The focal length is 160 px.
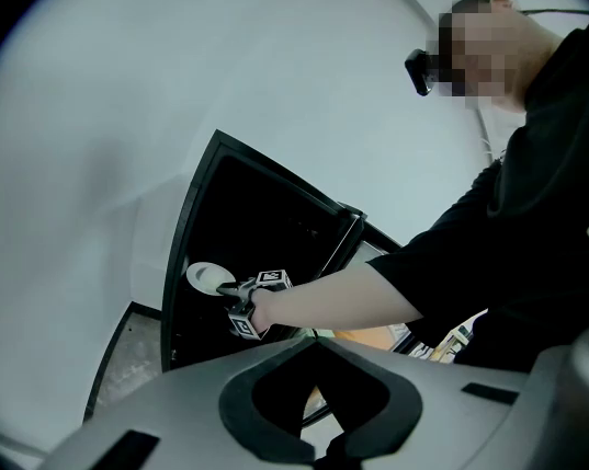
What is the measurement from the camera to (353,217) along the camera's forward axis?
1.283 ft

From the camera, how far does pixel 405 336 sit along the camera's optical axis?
0.421 metres

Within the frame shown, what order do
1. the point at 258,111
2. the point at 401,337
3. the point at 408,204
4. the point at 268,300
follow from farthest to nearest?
1. the point at 408,204
2. the point at 258,111
3. the point at 401,337
4. the point at 268,300

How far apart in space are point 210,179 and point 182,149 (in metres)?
0.513

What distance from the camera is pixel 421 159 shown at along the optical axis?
928mm

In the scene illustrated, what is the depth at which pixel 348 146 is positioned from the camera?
31.38 inches

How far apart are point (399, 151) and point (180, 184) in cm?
120.0

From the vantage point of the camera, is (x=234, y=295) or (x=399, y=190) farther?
(x=399, y=190)

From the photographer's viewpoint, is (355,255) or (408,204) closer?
(355,255)

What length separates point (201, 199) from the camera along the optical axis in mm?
315

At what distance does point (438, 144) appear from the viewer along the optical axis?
36.04 inches

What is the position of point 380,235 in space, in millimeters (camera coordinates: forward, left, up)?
(372, -207, 3)

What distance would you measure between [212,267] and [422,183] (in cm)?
137.7

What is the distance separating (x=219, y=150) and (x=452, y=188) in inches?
69.20

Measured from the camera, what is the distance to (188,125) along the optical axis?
59.0cm

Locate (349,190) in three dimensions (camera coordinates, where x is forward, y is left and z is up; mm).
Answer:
(880, -299, 254)

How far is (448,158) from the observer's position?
0.978 metres

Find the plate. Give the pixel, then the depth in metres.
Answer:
[203, 276], 0.444 metres
